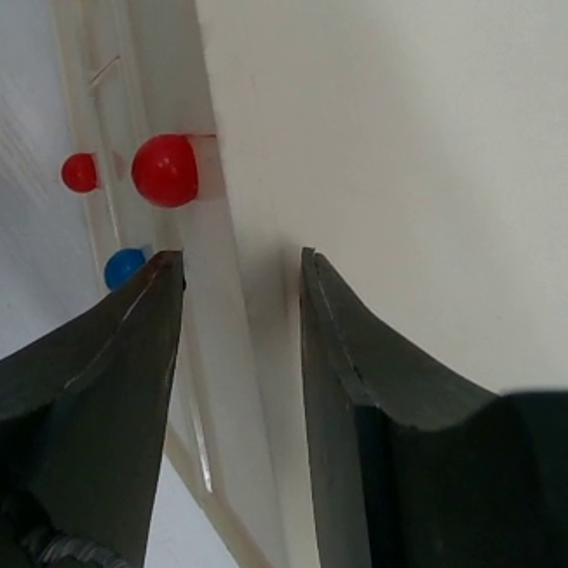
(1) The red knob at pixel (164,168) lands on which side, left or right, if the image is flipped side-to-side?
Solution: right
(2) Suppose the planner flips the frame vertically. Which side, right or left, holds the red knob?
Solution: left
